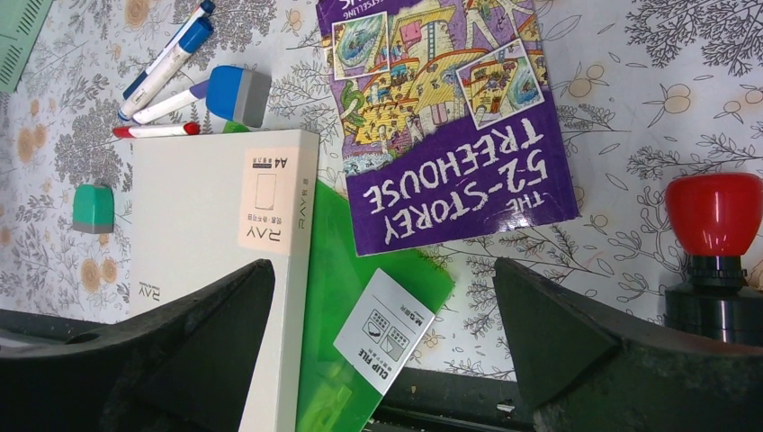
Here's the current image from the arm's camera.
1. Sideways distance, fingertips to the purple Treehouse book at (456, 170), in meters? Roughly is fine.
Maybe 0.04 meters to the right.
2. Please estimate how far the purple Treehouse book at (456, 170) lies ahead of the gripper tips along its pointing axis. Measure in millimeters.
87 millimeters from the fingertips.
